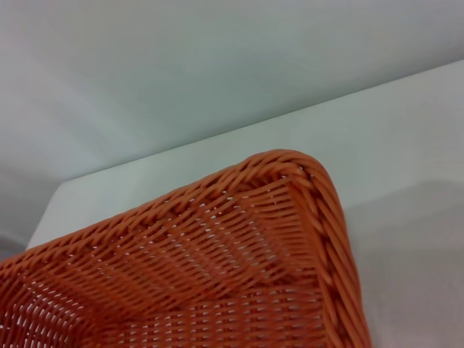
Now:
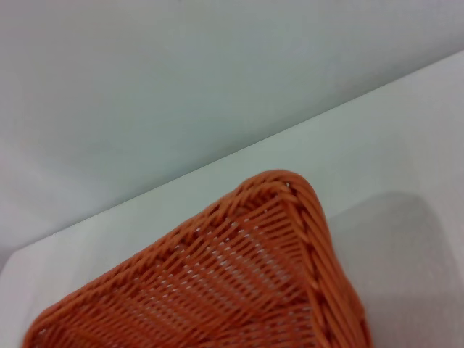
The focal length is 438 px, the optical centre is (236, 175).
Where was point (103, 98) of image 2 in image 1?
[166, 45]
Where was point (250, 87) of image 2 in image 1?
[319, 46]
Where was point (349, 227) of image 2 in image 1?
[413, 205]
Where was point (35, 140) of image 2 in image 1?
[94, 81]
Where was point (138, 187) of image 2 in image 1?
[189, 136]
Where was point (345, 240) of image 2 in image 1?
[407, 218]
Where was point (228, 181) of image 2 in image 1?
[283, 141]
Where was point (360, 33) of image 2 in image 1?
[450, 0]
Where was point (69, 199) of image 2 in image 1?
[120, 140]
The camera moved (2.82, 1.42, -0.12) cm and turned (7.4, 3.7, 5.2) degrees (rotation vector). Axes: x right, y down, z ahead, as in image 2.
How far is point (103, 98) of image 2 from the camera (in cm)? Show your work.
Match in image 1: (166, 45)
Lens distortion: small
Without the rotation = (166, 45) rotated by (-7.4, -3.7, -5.2) degrees = (130, 111)
Shift in x = 130 − 103 = 27 px
Pixels from centre = 130 − 236 = -106 px
Depth = (focal length × move right − pixels from centre × move ahead) ÷ shift = (438 × 2.82 − (-106) × (-0.12)) ÷ 27 = (1235.16 − 12.72) ÷ 27 = 1222.44 ÷ 27 = 45.3 cm
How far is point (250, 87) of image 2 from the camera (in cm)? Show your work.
Match in image 1: (319, 46)
Lens distortion: small
Without the rotation = (319, 46) rotated by (-7.4, -3.7, -5.2) degrees = (279, 101)
Shift in x = 279 − 250 = 29 px
Pixels from centre = 279 − 236 = 43 px
Depth = (focal length × move right − pixels from centre × move ahead) ÷ shift = (438 × 2.82 − 43 × (-0.12)) ÷ 29 = (1235.16 − (-5.16)) ÷ 29 = 1240.32 ÷ 29 = 42.8 cm
